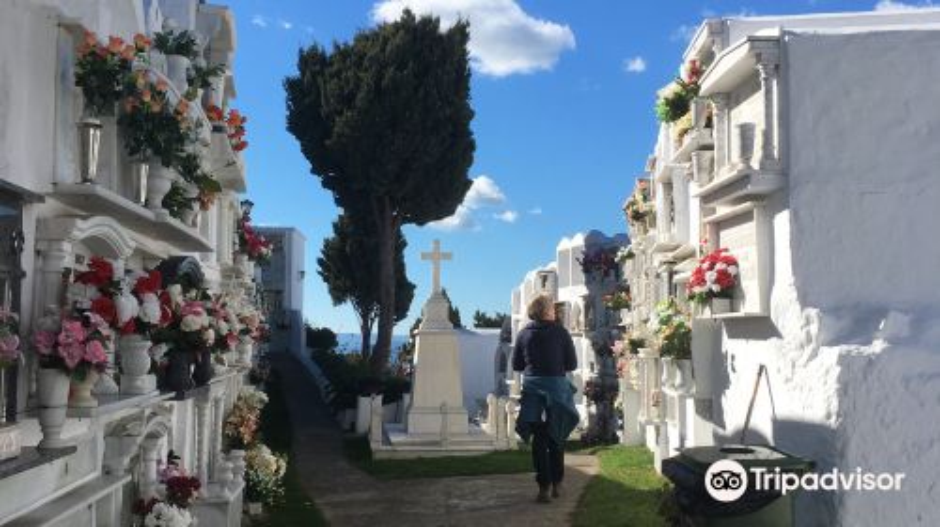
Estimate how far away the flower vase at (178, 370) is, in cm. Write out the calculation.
Edges: (178, 350), (179, 396)
Actual size: about 29.6 cm
Apparent size = sqrt((179 - 178)^2 + (396 - 350)^2) = 46 px
Focal length: about 900 px
Depth = focal length * actual size / apparent size = 900 * 29.6 / 46 = 579.1 cm
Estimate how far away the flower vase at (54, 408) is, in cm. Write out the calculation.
Edges: (54, 368), (54, 448)
Actual size: about 33.5 cm
Apparent size = 448 - 368 = 80 px
Depth = focal length * actual size / apparent size = 900 * 33.5 / 80 = 376.9 cm
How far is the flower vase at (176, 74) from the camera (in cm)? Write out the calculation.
Edges: (179, 55), (179, 93)
Actual size: about 29.1 cm
Apparent size = 93 - 55 = 38 px
Depth = focal length * actual size / apparent size = 900 * 29.1 / 38 = 689.2 cm
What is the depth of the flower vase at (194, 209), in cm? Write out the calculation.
Edges: (193, 186), (191, 226)
Actual size: about 31.0 cm
Apparent size = sqrt((193 - 191)^2 + (226 - 186)^2) = 40 px
Depth = focal length * actual size / apparent size = 900 * 31.0 / 40 = 697.5 cm
